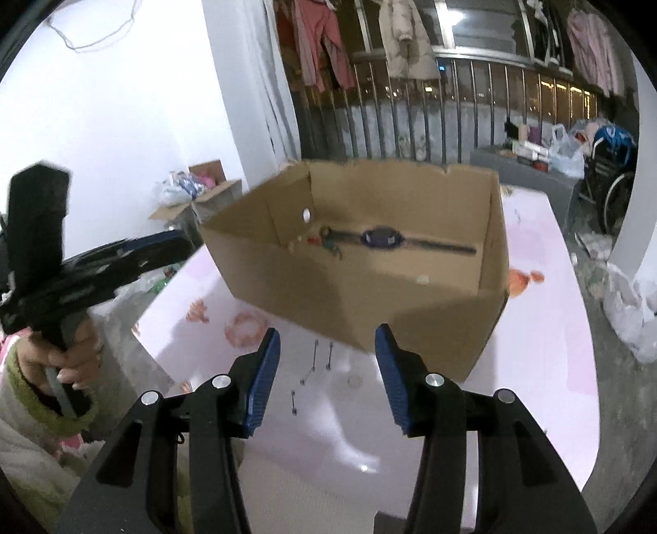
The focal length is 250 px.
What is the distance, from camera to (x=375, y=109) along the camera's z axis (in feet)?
6.34

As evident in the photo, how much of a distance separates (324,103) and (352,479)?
2647 mm

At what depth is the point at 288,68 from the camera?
4.882ft

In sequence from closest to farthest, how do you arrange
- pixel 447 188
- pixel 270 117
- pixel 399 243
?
pixel 447 188 → pixel 399 243 → pixel 270 117

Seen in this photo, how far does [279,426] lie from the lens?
0.18 m

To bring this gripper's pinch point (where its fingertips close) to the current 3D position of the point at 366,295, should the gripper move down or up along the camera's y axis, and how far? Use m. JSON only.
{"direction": "up", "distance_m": 0.022}

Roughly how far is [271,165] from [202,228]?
52.79 inches

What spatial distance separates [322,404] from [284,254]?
0.13 meters

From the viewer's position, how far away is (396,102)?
1.80 meters

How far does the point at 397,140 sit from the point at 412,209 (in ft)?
6.99

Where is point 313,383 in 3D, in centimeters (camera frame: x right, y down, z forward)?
(-1.2, 10.0, 21.3)

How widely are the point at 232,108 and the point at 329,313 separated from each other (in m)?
1.32

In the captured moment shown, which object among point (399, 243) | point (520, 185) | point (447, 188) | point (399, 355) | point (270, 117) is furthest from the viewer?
point (270, 117)

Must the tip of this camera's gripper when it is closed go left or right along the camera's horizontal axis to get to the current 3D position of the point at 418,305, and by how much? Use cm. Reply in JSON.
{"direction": "right", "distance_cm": 5.4}

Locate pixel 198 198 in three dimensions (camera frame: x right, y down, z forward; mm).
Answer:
(-687, -398, 1192)

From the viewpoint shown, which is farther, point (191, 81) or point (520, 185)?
point (191, 81)

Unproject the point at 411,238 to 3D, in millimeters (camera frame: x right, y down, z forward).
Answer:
(121, -49, 344)

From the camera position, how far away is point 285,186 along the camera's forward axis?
359 millimetres

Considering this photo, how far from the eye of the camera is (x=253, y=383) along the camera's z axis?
7.4 centimetres

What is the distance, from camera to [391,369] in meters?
0.09

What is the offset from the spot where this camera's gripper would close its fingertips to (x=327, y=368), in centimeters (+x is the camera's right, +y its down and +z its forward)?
(0.0, 5.2, 9.3)

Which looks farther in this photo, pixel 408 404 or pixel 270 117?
pixel 270 117

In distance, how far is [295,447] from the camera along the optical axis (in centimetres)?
16.8

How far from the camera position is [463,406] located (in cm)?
6.0

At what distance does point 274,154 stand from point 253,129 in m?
0.23

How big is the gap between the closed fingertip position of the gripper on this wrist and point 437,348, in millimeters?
87
